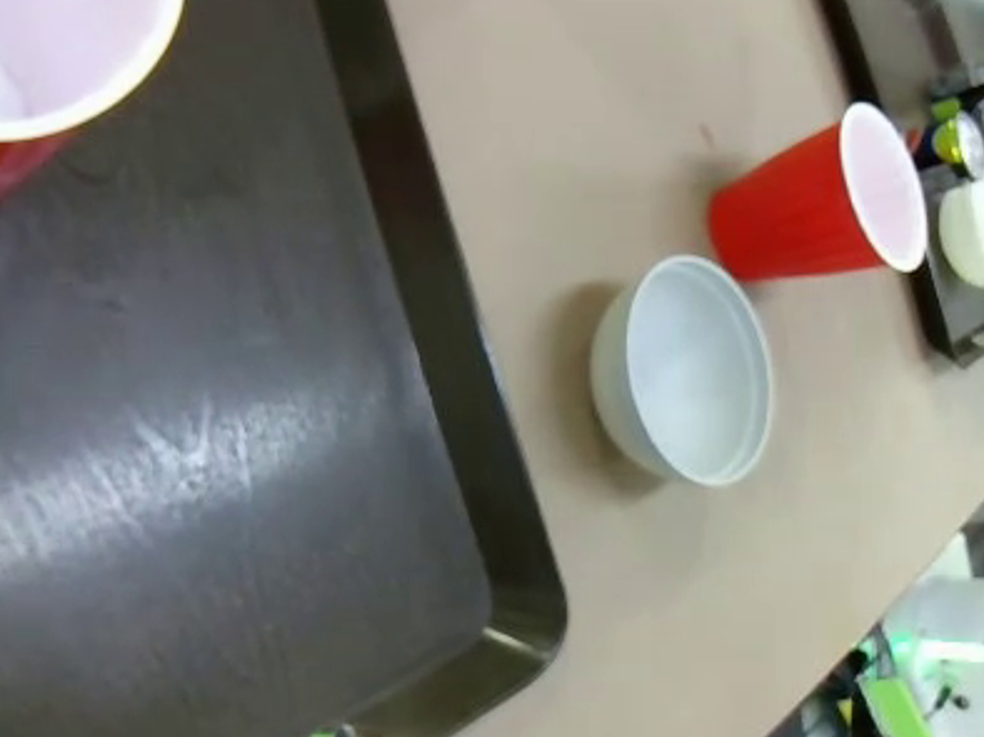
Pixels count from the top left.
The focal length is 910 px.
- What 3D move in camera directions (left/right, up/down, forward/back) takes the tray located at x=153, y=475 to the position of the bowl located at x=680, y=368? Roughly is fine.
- Right by 21 cm; up by 4 cm; forward by 18 cm.
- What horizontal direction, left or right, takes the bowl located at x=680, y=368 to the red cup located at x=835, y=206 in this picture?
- Right.
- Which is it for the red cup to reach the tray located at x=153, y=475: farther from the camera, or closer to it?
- Closer.
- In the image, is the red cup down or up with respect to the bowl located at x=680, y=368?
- Up.
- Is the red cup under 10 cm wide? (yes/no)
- Yes.
